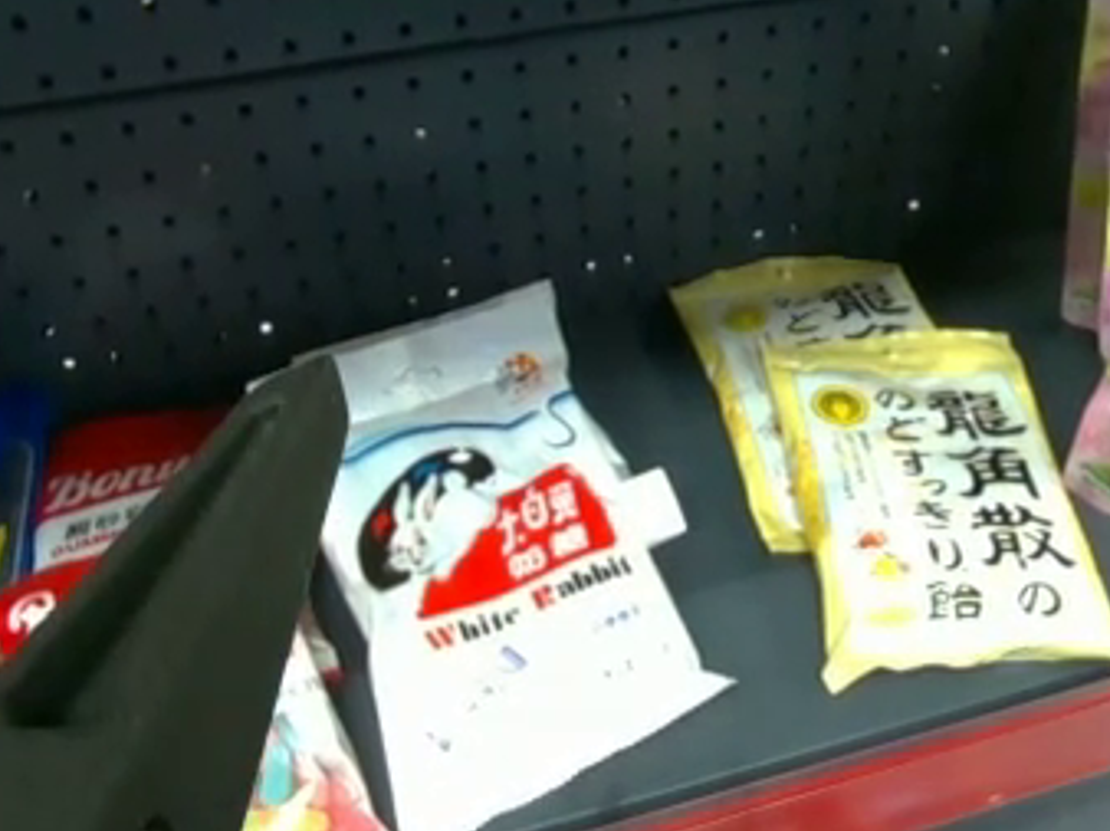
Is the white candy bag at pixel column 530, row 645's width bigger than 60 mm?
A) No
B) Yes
B)
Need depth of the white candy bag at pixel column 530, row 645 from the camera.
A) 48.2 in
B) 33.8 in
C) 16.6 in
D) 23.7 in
C)
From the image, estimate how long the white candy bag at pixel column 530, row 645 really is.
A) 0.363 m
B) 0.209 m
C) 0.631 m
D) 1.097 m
B)
